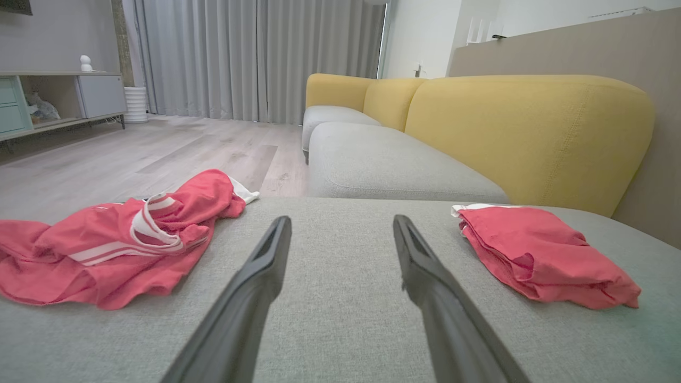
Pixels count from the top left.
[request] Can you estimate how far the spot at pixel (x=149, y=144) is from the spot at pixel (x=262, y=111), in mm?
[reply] 1671 mm
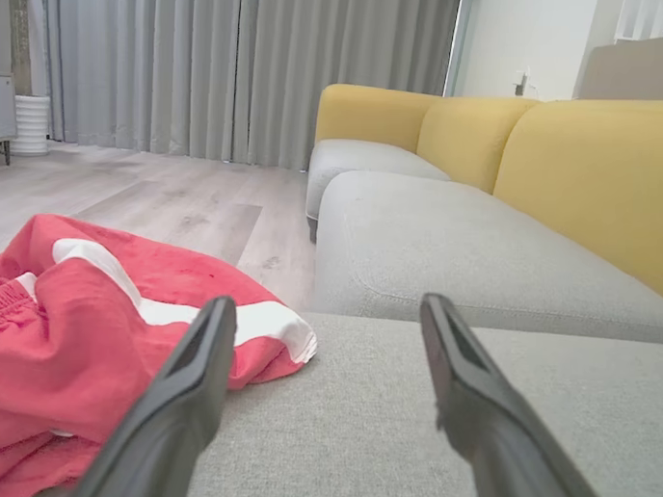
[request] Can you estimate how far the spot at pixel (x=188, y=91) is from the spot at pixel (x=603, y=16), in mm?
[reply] 2717 mm
